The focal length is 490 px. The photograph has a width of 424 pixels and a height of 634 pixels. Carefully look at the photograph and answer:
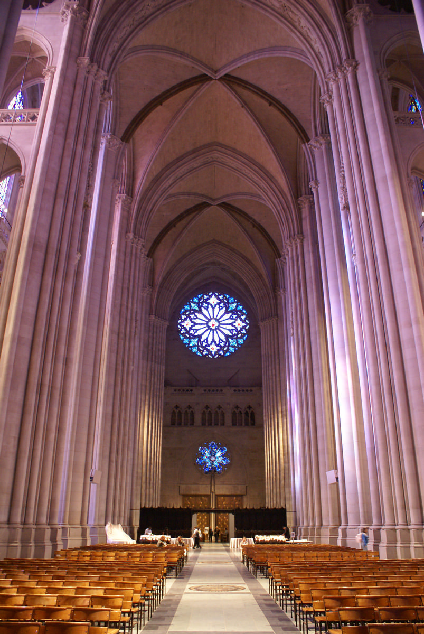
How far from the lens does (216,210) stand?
30.5 m

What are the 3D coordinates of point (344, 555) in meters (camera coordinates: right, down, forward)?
(2.50, 4.50, 9.31)

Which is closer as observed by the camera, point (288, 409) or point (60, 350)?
point (60, 350)

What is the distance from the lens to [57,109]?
12.6 meters

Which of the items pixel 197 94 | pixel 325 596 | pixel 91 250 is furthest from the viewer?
pixel 197 94

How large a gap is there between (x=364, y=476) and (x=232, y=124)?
685 inches

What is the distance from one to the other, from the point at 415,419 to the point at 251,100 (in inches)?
660

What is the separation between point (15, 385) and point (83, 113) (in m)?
7.75

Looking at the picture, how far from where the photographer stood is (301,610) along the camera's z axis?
218 inches

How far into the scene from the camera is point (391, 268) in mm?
11555

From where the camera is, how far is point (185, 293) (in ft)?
124

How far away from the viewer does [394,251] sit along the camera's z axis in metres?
11.6

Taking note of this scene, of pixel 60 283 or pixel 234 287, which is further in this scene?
pixel 234 287

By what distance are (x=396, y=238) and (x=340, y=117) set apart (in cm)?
458

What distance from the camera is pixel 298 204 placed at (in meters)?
23.0

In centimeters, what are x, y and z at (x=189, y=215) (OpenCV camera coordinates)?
(-139, -624, 3027)

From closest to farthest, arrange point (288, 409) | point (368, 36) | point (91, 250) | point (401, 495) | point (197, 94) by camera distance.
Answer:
point (401, 495) < point (368, 36) < point (91, 250) < point (197, 94) < point (288, 409)

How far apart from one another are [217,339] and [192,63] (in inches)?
825

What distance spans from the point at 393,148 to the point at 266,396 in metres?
21.4

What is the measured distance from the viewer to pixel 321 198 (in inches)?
691

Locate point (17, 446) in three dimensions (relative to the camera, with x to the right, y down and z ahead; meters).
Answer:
(-4.02, 2.67, 10.17)

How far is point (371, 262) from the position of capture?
39.5 ft

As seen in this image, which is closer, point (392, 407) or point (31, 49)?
point (392, 407)
